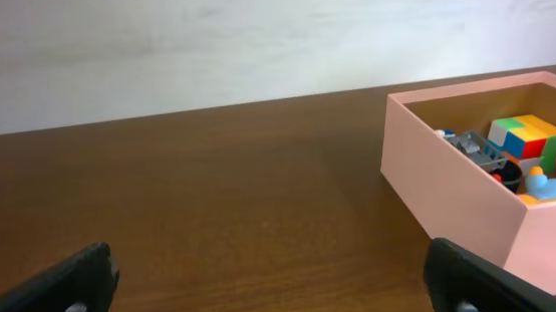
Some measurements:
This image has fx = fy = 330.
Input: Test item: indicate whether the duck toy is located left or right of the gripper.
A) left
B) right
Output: B
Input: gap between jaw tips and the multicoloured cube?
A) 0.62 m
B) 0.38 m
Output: B
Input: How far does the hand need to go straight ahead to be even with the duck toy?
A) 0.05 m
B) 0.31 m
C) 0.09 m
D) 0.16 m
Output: D
